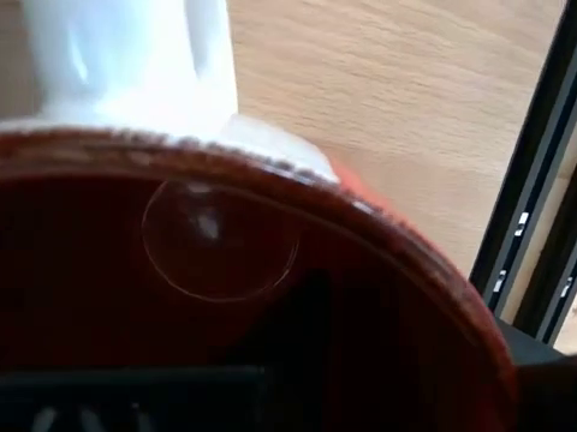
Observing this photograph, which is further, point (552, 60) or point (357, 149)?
point (552, 60)

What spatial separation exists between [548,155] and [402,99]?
111 mm

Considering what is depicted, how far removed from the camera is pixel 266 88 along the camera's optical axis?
12.9 centimetres

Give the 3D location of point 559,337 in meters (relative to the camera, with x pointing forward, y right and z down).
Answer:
(0.258, 0.194, 0.088)

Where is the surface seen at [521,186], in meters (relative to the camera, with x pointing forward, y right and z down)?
(0.196, 0.125, -0.016)

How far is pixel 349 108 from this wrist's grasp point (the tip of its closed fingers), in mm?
64

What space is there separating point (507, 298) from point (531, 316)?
3.8cm

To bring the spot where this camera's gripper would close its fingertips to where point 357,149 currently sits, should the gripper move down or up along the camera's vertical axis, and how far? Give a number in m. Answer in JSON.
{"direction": "up", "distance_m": 0.044}

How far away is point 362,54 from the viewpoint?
0.431 feet

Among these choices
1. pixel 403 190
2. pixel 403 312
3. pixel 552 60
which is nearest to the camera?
pixel 403 312

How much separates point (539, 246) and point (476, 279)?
0.055 metres

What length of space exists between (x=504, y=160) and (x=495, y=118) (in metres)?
0.019

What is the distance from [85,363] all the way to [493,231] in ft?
0.645

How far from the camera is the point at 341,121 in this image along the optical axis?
13.8 centimetres

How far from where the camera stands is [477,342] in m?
0.061

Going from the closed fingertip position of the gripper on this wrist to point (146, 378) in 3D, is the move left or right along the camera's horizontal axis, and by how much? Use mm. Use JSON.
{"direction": "left", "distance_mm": 35}

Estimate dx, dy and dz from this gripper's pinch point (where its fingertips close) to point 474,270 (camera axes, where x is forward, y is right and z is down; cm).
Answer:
(10.7, 8.5, 1.3)

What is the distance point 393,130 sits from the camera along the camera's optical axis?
0.143 m

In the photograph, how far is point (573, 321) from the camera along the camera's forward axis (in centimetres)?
25.8

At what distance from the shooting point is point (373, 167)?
0.479 ft

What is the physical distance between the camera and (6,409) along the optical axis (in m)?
0.039

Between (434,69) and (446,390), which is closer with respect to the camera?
(446,390)

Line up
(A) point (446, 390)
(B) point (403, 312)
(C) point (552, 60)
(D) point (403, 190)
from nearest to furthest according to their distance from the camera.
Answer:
(A) point (446, 390)
(B) point (403, 312)
(D) point (403, 190)
(C) point (552, 60)

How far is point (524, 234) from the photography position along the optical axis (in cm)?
20.6

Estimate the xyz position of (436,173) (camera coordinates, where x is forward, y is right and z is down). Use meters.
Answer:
(0.152, 0.060, -0.017)

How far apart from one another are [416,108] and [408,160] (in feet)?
0.064

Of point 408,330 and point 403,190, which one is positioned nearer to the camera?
point 408,330
